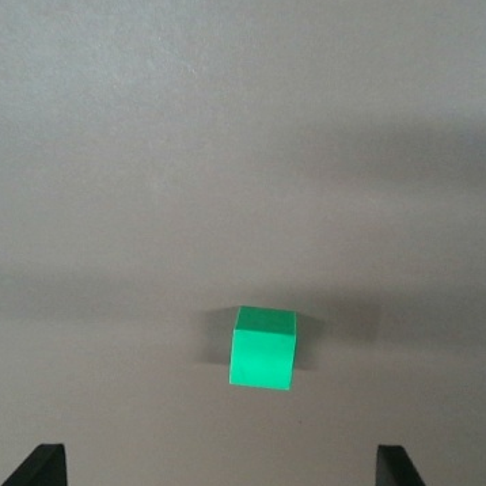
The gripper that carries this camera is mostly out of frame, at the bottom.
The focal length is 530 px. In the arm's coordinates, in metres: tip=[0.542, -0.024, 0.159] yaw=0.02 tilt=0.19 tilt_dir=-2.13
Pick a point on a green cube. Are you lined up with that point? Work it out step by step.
Green cube: at (265, 331)
Where the gripper would land: (256, 350)
Error right in the picture ~ 0.005 m
Error up in the picture ~ 0.009 m
Picture right, in the arm's axes = (cos(yaw), sin(yaw)) = (cos(0.02), sin(0.02)) = (1.000, 0.020)
Picture up, in the arm's axes = (-sin(yaw), cos(yaw)) = (-0.020, 1.000)
Move = error right * picture right + error up * picture up = 0.005 * (1.000, 0.020) + 0.009 * (-0.020, 1.000) = (0.005, 0.009) m
New position = tip + move = (0.542, -0.024) + (0.005, 0.009) = (0.547, -0.015) m
Distance to move = sqrt(0.005**2 + 0.009**2) = 0.010 m
Lined up (within 0.02 m)? 0.010 < 0.02, so yes
